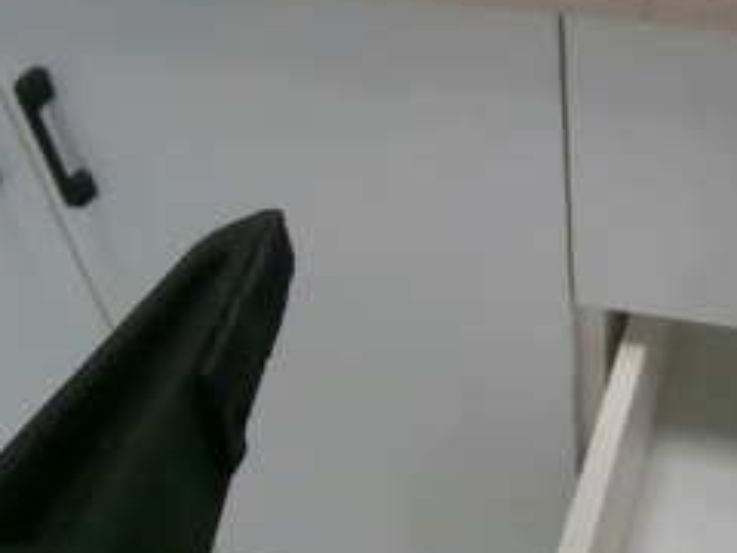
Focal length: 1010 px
Measured from the camera, point (145, 235) is 30.4 inches away.
The depth of point (621, 400) is 25.3 inches.
In this image, the depth of point (81, 284) is roughly 33.0 inches.
Of point (176, 210) and point (379, 486), the one sitting further away is point (379, 486).
